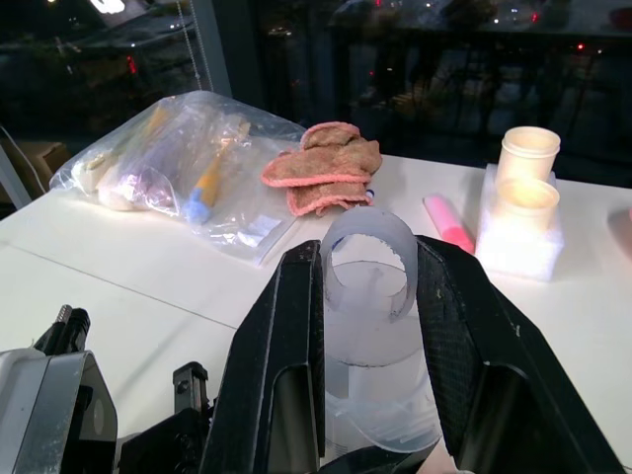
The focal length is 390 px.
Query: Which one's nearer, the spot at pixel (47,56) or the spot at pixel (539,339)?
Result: spot at pixel (539,339)
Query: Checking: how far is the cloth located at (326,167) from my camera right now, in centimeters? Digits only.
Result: 52.2
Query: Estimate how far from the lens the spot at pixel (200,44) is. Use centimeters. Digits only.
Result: 89.8
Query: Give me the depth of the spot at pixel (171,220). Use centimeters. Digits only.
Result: 53.5
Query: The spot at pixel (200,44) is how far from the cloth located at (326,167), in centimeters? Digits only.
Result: 58.0
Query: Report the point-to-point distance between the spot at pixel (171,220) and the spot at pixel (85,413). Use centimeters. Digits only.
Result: 45.7
